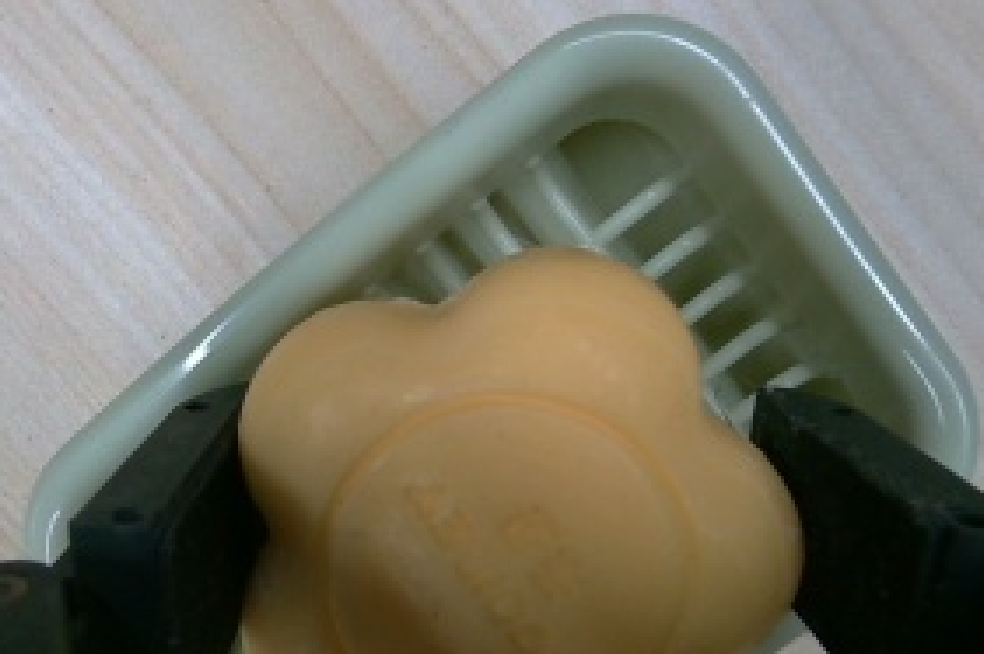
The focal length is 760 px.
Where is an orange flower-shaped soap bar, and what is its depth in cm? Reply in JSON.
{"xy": [530, 554], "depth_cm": 7.2}
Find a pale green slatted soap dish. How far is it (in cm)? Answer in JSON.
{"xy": [625, 152], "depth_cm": 11.2}
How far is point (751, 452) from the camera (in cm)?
8.2
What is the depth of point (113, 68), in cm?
12.9
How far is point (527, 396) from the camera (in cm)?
7.1
